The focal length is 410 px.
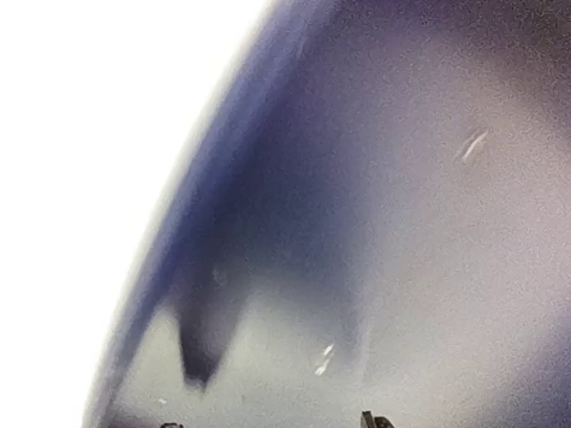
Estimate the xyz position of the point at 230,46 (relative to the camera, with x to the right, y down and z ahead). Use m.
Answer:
(-0.011, -0.033, 0.076)

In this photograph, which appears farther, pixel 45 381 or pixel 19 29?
pixel 45 381

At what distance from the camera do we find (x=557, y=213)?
0.091 meters

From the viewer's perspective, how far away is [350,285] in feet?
0.318

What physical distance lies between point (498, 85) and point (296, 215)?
5.4 centimetres

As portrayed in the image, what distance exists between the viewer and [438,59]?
7.8 centimetres

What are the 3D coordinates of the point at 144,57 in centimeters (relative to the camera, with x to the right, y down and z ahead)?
(-2.8, -3.2, 7.6)

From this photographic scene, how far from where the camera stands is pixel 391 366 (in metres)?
0.107

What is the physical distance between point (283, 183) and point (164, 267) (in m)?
0.034

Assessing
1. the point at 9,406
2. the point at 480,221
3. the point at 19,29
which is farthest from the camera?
the point at 9,406

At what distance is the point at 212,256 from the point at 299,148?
0.032 meters

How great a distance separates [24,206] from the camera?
3.40 inches

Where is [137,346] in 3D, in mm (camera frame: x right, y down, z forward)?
(-39, 35, 102)

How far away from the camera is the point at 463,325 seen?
0.102 m

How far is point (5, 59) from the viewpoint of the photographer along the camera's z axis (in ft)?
0.239

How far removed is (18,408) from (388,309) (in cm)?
12.8

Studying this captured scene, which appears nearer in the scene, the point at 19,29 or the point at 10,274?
the point at 19,29

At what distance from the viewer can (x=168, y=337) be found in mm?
101

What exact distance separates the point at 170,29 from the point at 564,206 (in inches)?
4.02

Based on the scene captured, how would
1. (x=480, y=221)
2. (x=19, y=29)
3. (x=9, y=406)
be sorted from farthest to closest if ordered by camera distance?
(x=9, y=406) > (x=480, y=221) > (x=19, y=29)

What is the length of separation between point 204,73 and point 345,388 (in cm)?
8.9

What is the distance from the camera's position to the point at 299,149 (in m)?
0.085
